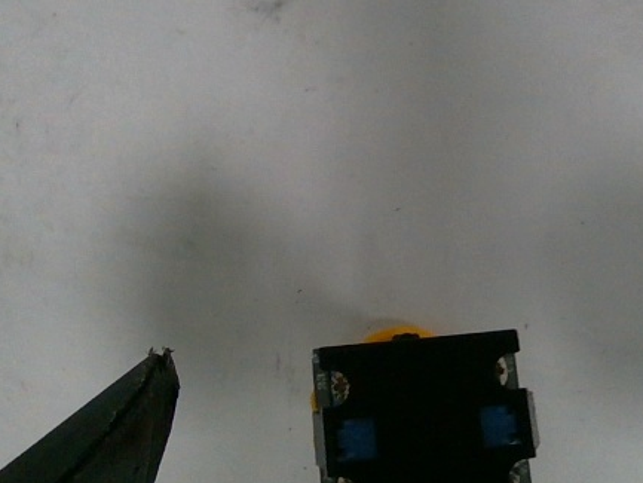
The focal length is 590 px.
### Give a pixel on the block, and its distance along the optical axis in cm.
x=426, y=434, 9.2 centimetres

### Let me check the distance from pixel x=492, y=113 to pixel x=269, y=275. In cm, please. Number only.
8.5

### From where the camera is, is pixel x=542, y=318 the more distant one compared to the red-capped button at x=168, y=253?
Not in frame.

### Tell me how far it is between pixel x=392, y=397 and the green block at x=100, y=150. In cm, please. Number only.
Not in view.

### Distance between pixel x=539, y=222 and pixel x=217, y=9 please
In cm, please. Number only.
12.4

